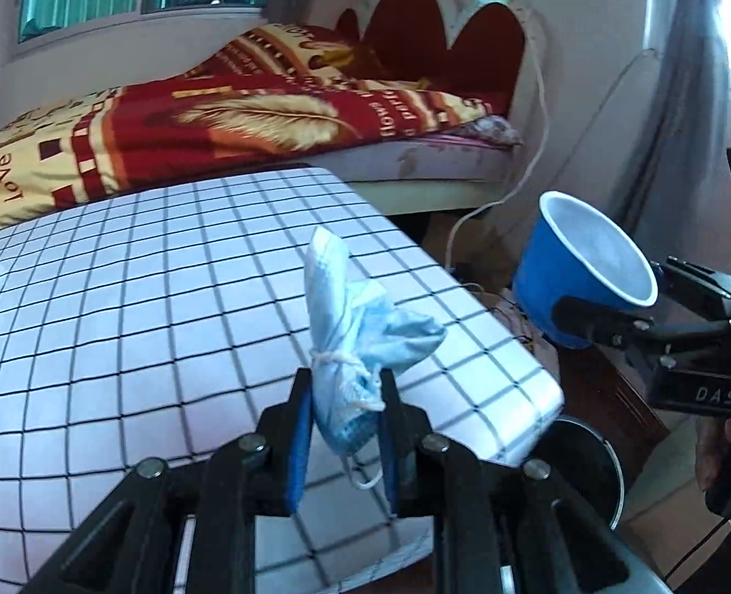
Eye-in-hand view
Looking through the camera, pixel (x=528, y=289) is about 0.168 meters away.
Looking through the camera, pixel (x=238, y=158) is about 0.504 meters away.
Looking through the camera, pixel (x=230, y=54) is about 1.214 meters away.
